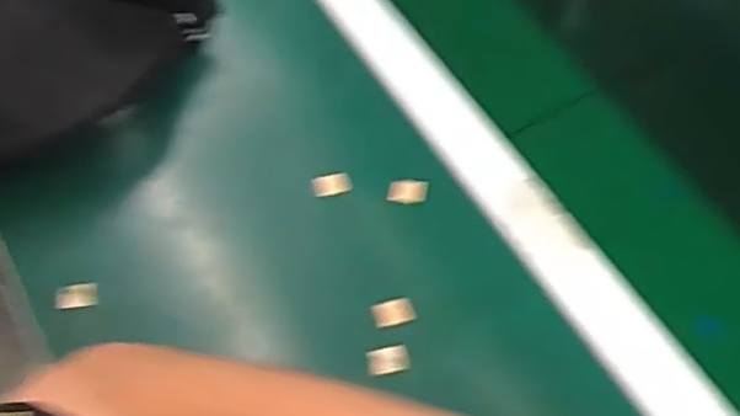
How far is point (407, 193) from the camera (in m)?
0.538
